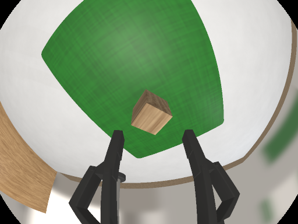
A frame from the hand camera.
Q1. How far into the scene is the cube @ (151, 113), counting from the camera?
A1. 13.1 cm

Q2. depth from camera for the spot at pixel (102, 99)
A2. 16.0 cm

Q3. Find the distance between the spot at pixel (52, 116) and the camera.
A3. 17.5 cm

